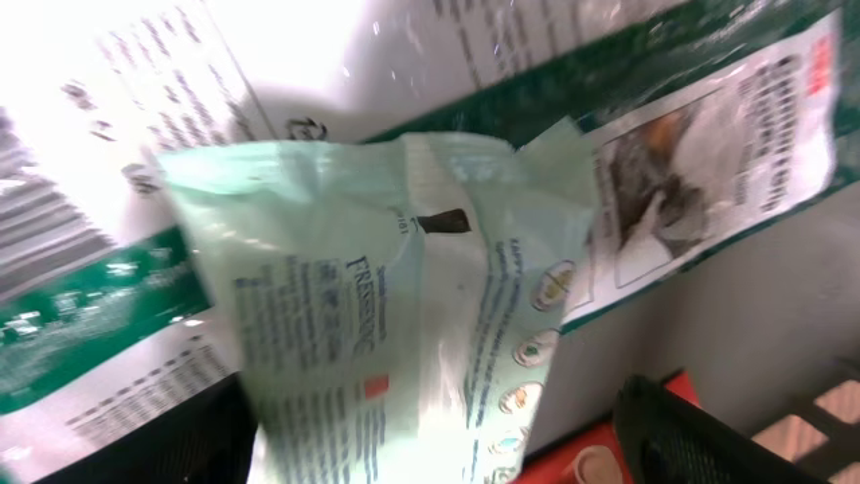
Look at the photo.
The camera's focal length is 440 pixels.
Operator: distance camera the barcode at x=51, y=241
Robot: 9 centimeters.
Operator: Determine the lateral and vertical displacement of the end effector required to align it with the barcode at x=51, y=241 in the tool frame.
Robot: Left by 8 centimeters, up by 3 centimeters.
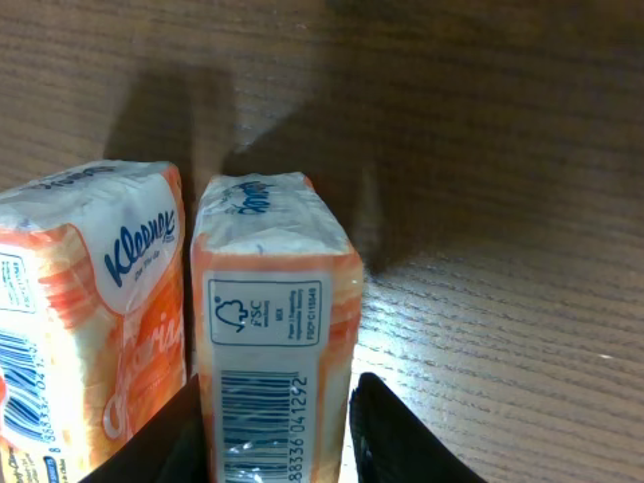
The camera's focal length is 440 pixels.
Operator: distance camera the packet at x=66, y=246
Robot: 7 centimeters.
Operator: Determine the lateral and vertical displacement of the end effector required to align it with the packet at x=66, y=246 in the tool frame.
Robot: Left by 3 centimeters, up by 4 centimeters.
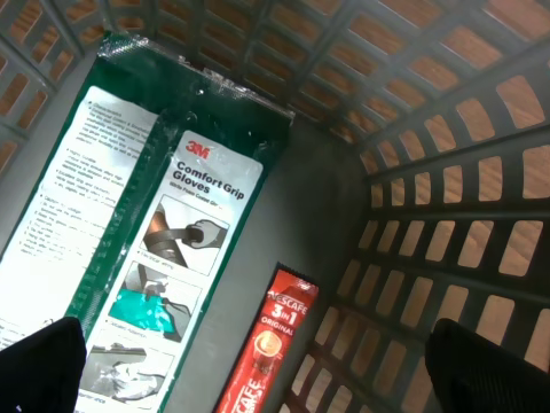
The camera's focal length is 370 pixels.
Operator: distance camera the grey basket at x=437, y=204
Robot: 22 centimeters.
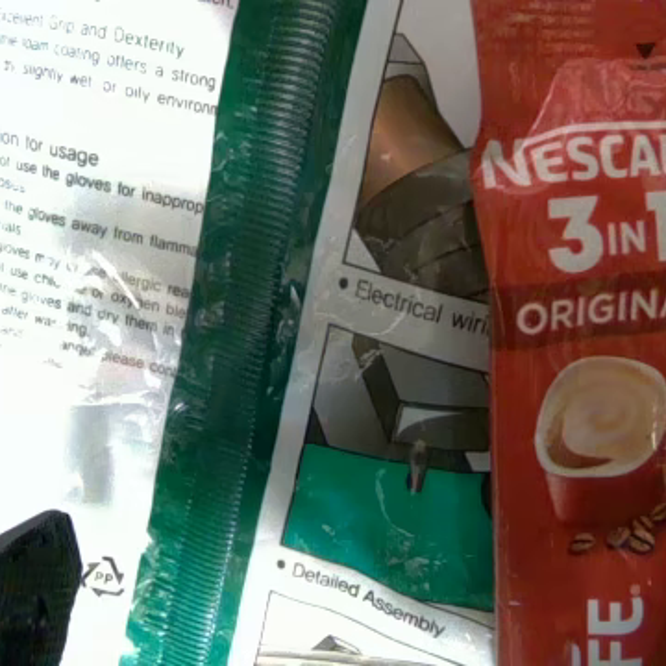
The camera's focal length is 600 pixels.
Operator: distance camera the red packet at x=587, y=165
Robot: 7 centimeters.
